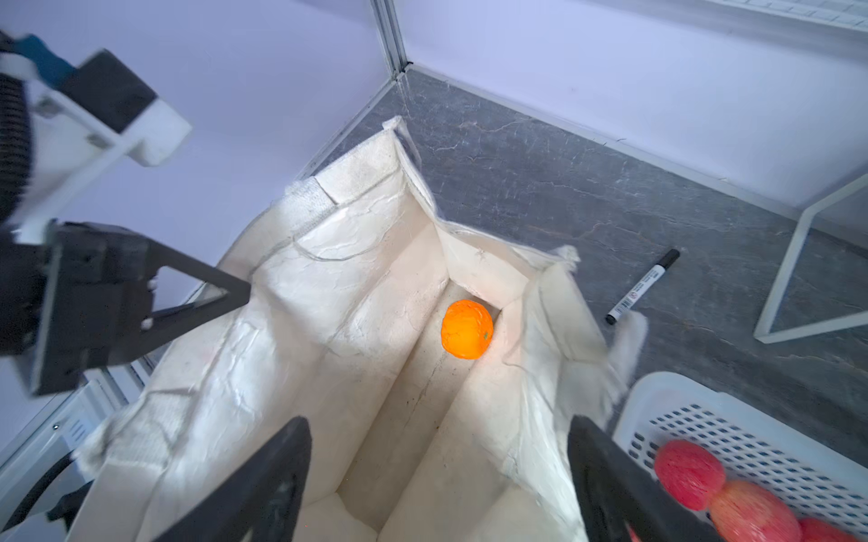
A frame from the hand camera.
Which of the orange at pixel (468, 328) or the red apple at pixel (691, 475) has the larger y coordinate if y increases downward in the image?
the red apple
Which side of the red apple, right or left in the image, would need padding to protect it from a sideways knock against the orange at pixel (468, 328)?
left
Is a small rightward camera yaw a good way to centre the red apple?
yes
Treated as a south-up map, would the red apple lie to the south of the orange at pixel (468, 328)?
no
